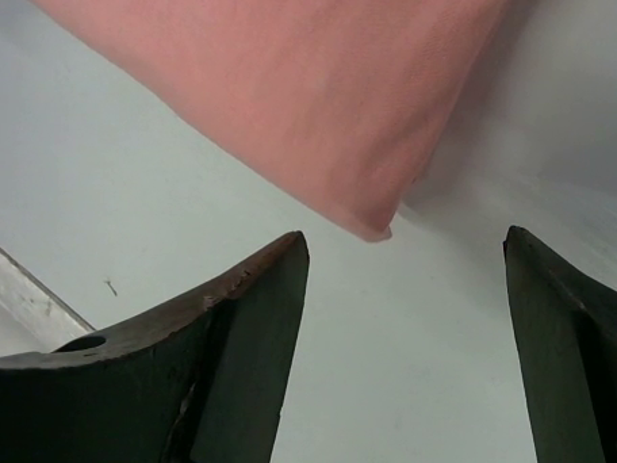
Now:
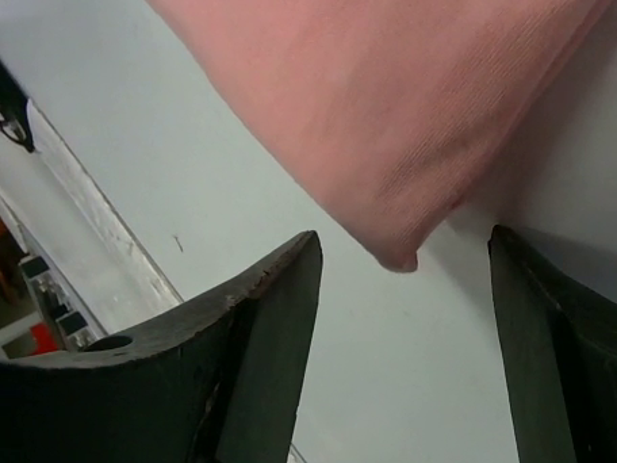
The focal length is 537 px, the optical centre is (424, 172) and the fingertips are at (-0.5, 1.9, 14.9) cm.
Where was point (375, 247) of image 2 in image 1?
[357, 223]
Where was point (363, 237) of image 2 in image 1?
[345, 218]
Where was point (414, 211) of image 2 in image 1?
[388, 182]
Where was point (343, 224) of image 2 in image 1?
[324, 213]
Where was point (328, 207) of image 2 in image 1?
[309, 201]
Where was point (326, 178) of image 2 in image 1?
[308, 173]
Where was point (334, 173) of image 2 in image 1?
[316, 167]
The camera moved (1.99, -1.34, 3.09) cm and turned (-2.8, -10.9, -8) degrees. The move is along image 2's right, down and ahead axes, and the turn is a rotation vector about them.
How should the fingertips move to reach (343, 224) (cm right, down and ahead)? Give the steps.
In image 1: (324, 213)
Lens distortion: small
Without the rotation = (324, 213) rotated by (2.8, 10.9, 8) degrees = (424, 179)
Shift in x = 424 - 343 = 81 px
Pixels from centre = 424 - 424 = 0 px
Depth = (focal length * move right - pixels from centre * move ahead) / shift = (537 * 1.99 - 0 * 3.09) / 81 = (1068.63 - 0) / 81 = 1068.63 / 81 = 13.2 cm
Right of the camera = (x - centre x) * depth / focal length = (343 - 424) * 13.2 / 537 = -2.0 cm
Down from the camera = (y - centre y) * depth / focal length = (224 - 172) * 13.2 / 537 = 1.3 cm
Offset = (right, down, depth) - fingertips = (-2.0, 1.3, 13.2) - (-0.5, 1.9, 14.9) = (-1.5, -0.6, -1.7) cm
If I closed now, would that point be between the fingertips? maybe
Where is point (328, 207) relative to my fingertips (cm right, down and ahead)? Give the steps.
In image 1: (309, 201)
Lens distortion: small
Without the rotation = (309, 201) rotated by (2.8, 10.9, 8) degrees = (412, 166)
Shift in x = 412 - 328 = 84 px
Pixels from centre = 412 - 424 = -12 px
Depth = (focal length * move right - pixels from centre * move ahead) / shift = (537 * 1.99 - (-12) * 3.09) / 84 = (1068.63 - (-37.08)) / 84 = 1105.71 / 84 = 13.2 cm
Right of the camera = (x - centre x) * depth / focal length = (328 - 424) * 13.2 / 537 = -2.4 cm
Down from the camera = (y - centre y) * depth / focal length = (207 - 172) * 13.2 / 537 = 0.9 cm
Offset = (right, down, depth) - fingertips = (-2.4, 0.9, 13.2) - (-0.5, 1.9, 14.9) = (-1.9, -1.0, -1.7) cm
If I closed now, would that point be between the fingertips? no
